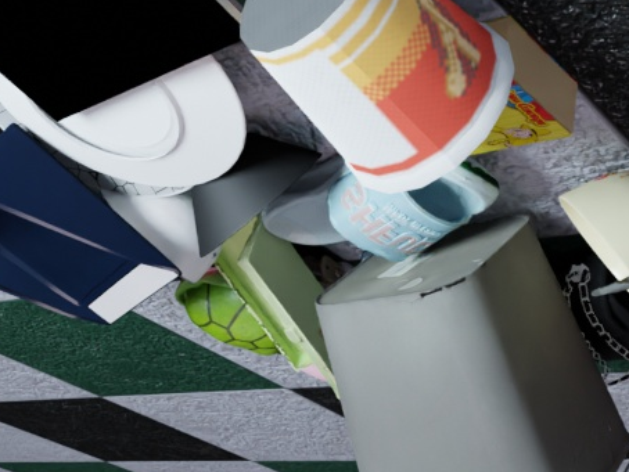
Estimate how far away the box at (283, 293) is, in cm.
114.9
